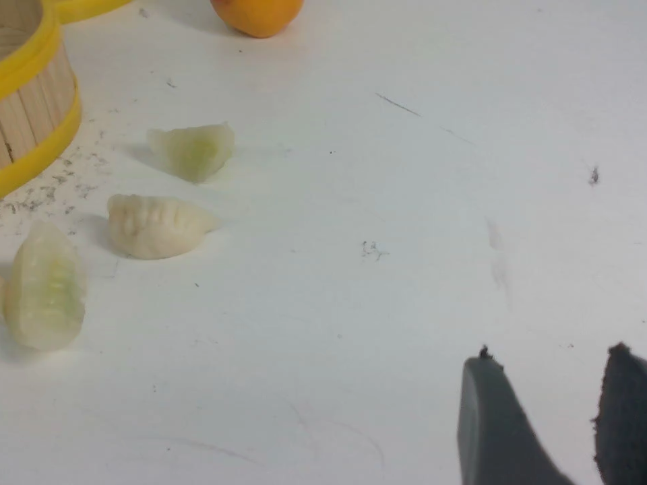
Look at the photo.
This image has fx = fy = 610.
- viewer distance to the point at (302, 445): 23.3 centimeters
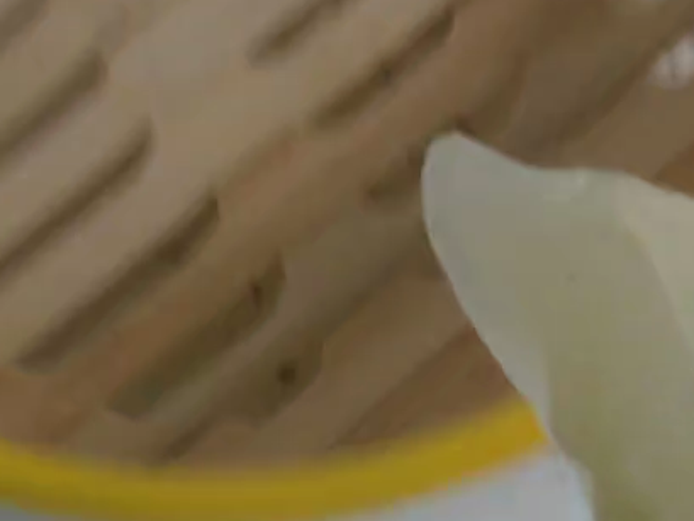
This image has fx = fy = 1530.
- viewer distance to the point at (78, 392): 25.1 centimeters
